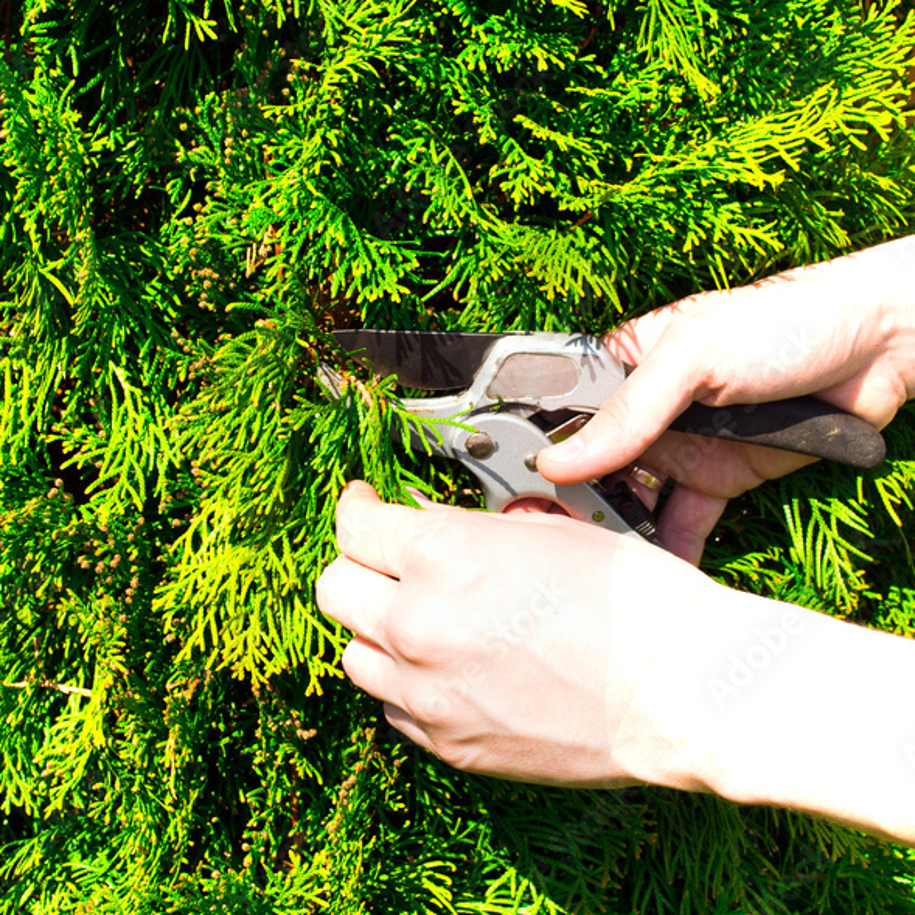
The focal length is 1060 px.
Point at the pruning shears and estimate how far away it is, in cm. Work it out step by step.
Position in the image: (558, 404)
Edge pixels: (320, 372), (880, 460)
Size in pixels = √((880 - 320)² + (460 - 372)²) = 567 px
True size ≈ 20.0 cm
Distance = focal length × true size / size in pixels = 1060 × 20.0 / 567 = 37.4 cm
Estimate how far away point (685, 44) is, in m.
0.372
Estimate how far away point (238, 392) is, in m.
0.364
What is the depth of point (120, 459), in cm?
38.2
